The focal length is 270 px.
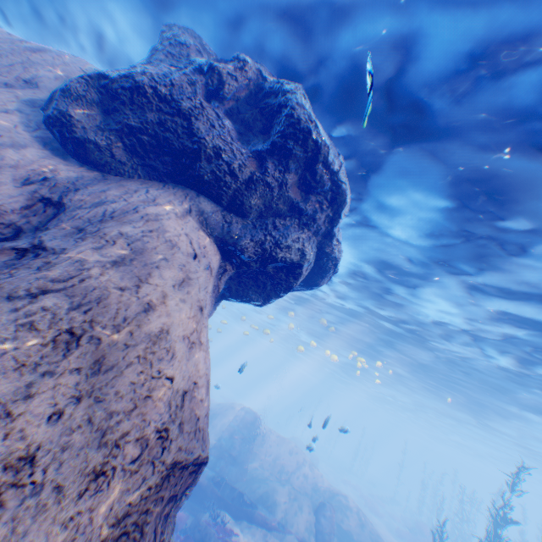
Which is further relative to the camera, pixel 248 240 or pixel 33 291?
pixel 248 240

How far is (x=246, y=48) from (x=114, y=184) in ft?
15.5

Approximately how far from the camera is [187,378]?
12.5ft

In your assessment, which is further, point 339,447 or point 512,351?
point 339,447

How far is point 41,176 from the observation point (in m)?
4.58

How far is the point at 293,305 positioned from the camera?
23.8 metres

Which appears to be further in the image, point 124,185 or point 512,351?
point 512,351

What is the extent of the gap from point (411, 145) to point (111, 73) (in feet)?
21.8

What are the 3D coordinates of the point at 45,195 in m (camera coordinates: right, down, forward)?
(-3.70, -1.24, 4.44)

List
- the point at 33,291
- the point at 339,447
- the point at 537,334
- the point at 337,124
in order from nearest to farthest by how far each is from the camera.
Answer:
1. the point at 33,291
2. the point at 337,124
3. the point at 537,334
4. the point at 339,447

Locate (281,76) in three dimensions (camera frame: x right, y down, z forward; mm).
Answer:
(266, -4875, 6797)

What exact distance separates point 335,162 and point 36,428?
6191 mm

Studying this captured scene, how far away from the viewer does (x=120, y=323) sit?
3295mm

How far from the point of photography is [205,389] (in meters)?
4.30

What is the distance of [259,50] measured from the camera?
21.4ft

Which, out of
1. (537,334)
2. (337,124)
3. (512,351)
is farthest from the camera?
(512,351)

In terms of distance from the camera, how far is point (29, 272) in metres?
3.09

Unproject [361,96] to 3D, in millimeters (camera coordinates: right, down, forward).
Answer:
(2090, -4034, 6281)

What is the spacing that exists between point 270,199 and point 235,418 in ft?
59.6

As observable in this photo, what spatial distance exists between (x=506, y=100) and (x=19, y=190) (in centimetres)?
867

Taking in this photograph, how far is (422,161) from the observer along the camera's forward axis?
22.6ft

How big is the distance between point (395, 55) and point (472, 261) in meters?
6.80

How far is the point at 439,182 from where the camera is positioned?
714 centimetres
